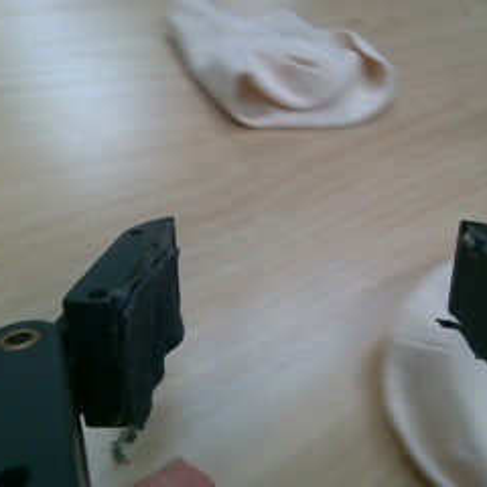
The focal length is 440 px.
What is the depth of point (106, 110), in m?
0.184
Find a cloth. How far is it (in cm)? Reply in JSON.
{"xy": [291, 76], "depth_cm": 20.4}
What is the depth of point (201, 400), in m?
0.119
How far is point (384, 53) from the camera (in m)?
0.269
